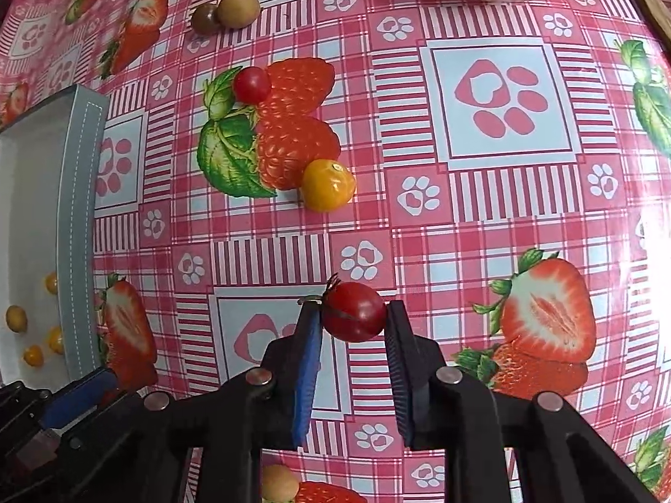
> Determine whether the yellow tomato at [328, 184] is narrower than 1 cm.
No
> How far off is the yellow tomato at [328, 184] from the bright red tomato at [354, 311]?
5.7 cm
